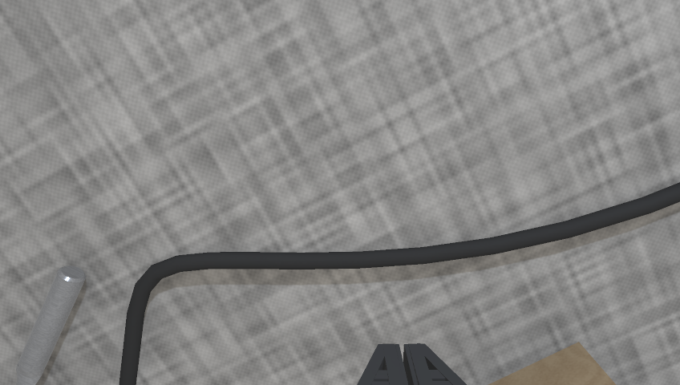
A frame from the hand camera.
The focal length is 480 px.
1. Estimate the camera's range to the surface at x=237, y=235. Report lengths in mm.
The surface at x=237, y=235 sits about 158 millimetres away.
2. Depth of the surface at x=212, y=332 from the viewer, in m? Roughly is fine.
Close to 0.17 metres.
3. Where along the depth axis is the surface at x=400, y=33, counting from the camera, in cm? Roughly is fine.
That's 14 centimetres.
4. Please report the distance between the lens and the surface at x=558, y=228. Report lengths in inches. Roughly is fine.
Its depth is about 6 inches.
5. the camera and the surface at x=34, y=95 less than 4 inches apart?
No.
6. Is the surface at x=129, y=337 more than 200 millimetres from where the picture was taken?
No.
